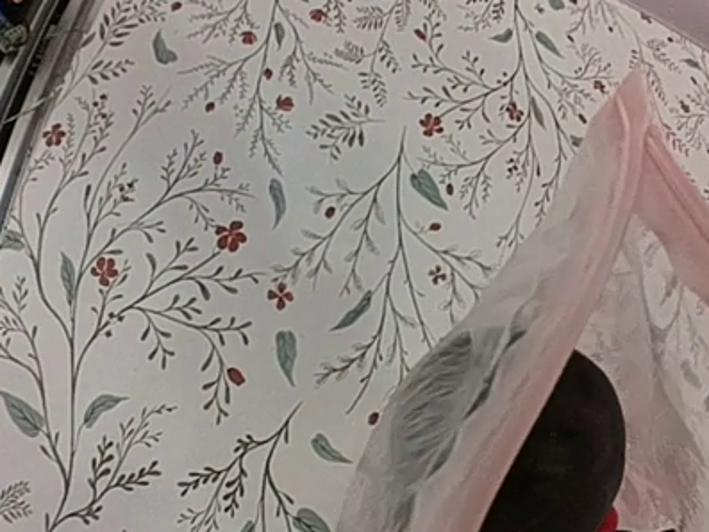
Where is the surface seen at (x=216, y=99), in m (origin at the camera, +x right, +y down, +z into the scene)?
(-0.090, -0.107, 0.378)

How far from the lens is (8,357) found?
30.0cm

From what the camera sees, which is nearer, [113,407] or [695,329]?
[113,407]

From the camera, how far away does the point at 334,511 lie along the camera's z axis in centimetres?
33.2

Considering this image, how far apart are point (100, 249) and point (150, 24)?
0.160m

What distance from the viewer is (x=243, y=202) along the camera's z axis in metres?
0.365

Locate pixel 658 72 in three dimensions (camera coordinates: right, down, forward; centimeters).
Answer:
(29.3, -19.3, 52.4)

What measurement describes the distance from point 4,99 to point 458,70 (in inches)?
12.68

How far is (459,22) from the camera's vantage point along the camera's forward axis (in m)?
0.458

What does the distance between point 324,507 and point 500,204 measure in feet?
0.778

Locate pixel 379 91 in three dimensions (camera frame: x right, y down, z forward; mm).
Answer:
(16, -122, 416)

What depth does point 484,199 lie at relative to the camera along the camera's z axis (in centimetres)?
41.8

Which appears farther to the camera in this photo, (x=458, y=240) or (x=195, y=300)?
(x=458, y=240)

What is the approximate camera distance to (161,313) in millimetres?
333

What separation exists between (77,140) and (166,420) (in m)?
0.175

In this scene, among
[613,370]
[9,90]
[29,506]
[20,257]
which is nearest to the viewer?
[29,506]

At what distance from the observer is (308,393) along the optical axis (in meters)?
0.346

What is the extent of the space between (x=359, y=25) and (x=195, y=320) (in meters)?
0.244

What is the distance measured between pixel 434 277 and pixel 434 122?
4.51 inches

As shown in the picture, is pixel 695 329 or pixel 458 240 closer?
pixel 458 240

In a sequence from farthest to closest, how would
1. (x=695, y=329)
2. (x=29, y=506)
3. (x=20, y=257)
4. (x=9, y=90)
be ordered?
(x=695, y=329) → (x=9, y=90) → (x=20, y=257) → (x=29, y=506)

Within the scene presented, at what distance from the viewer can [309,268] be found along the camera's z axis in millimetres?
366

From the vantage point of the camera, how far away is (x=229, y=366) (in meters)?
0.337
